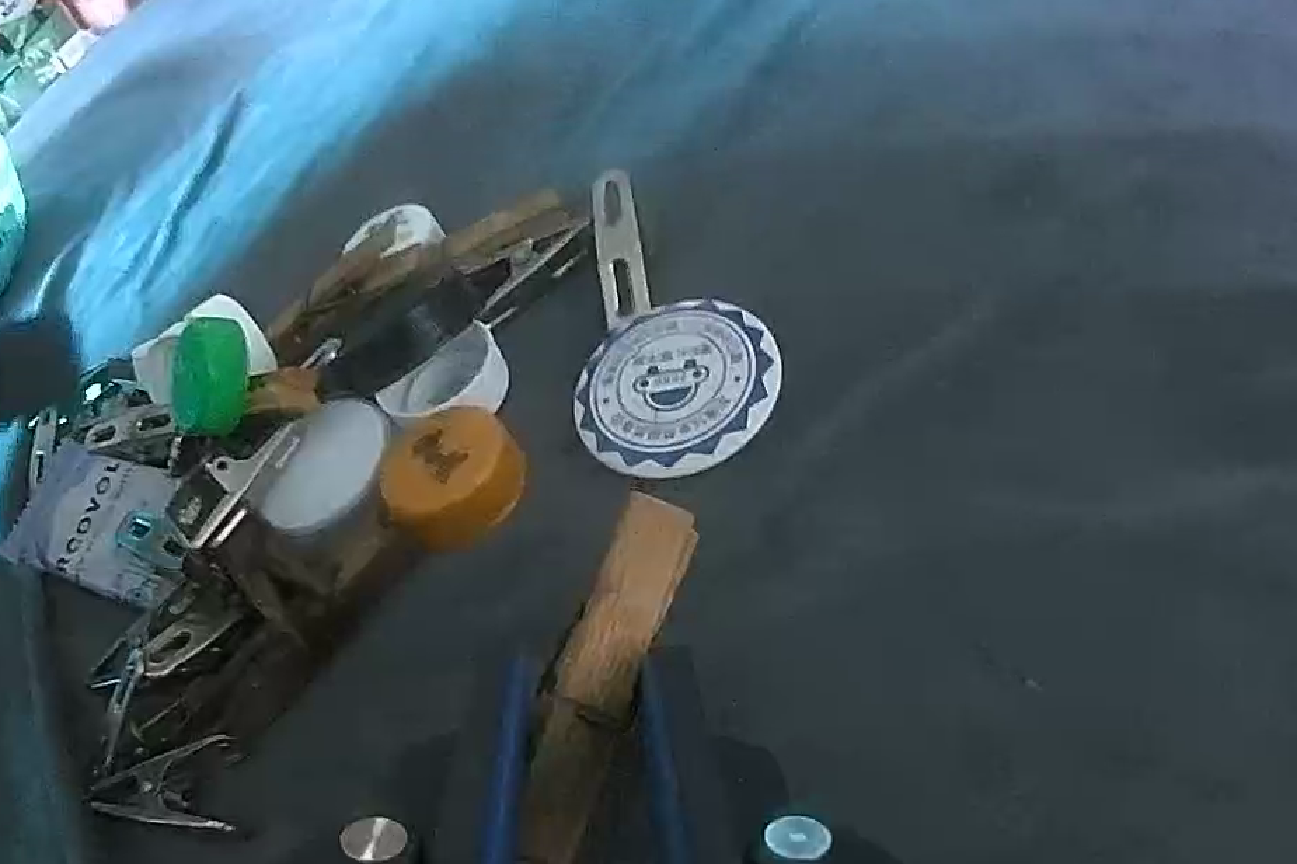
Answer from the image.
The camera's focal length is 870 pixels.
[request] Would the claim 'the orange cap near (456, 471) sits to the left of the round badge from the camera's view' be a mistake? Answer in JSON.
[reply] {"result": "no"}
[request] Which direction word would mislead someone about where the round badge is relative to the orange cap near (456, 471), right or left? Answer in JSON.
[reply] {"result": "left"}
